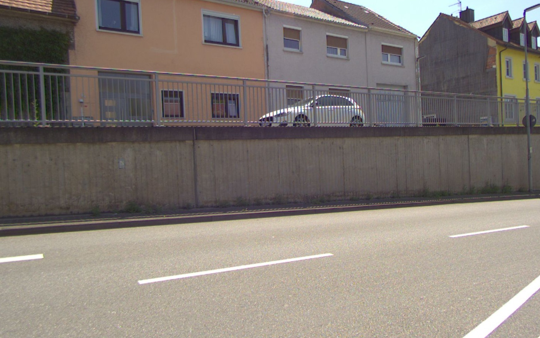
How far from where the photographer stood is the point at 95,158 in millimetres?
8211

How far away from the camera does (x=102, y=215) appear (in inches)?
315

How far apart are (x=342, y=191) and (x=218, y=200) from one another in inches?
175

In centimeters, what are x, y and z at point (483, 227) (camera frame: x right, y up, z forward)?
(468, -123, 820)

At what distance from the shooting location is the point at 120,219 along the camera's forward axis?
7.57 meters

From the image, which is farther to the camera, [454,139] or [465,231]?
[454,139]

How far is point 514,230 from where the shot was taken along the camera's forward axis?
8.06 m

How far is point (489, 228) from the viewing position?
26.8ft

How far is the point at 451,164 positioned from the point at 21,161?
14.6 metres

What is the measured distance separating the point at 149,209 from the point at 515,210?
34.2 feet

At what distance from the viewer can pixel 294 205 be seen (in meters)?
10.2

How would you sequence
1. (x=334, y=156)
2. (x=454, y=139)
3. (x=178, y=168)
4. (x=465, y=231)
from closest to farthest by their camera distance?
(x=465, y=231) < (x=178, y=168) < (x=334, y=156) < (x=454, y=139)

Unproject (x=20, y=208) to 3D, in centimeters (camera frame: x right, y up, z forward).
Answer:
(-512, -77, 751)

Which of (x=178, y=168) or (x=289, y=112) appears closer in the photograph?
(x=178, y=168)

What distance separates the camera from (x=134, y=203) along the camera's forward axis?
28.5 ft

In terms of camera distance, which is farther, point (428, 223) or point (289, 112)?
point (289, 112)

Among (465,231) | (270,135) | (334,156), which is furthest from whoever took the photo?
(334,156)

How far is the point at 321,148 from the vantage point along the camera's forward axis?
455 inches

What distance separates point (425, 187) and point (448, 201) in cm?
119

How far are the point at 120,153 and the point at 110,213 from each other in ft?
4.39

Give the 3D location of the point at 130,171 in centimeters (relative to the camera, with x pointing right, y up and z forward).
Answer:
(-329, -5, 861)

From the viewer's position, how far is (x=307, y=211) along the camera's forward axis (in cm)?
997

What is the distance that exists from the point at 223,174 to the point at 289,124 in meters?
3.34
